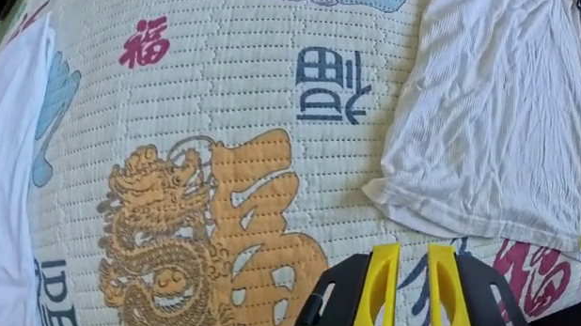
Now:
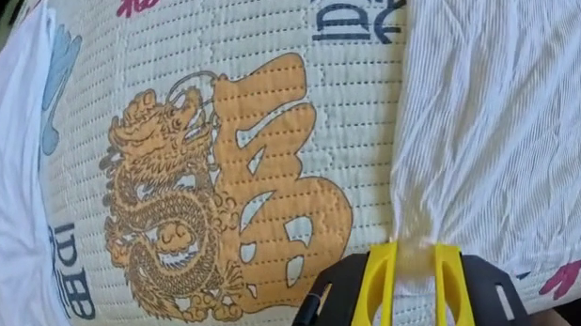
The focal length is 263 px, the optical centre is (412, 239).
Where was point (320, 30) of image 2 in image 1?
[302, 111]
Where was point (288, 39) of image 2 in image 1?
[276, 117]
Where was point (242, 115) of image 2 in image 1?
[236, 178]
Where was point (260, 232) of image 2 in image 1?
[250, 279]
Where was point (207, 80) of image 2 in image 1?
[205, 144]
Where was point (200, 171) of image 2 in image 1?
[197, 224]
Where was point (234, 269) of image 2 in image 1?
[226, 311]
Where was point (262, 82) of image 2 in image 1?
[254, 151]
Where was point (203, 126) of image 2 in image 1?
[201, 185]
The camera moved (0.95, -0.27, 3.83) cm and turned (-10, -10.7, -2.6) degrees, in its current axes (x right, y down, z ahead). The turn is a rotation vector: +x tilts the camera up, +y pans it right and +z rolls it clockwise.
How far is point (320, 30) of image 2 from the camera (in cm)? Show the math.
Match in image 1: (302, 111)
Lens distortion: too large to triangulate
Depth by eye ≈ 11.2 cm
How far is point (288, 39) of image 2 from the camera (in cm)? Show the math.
Match in image 1: (276, 117)
Lens distortion: too large to triangulate
Depth by eye ≈ 10.9 cm
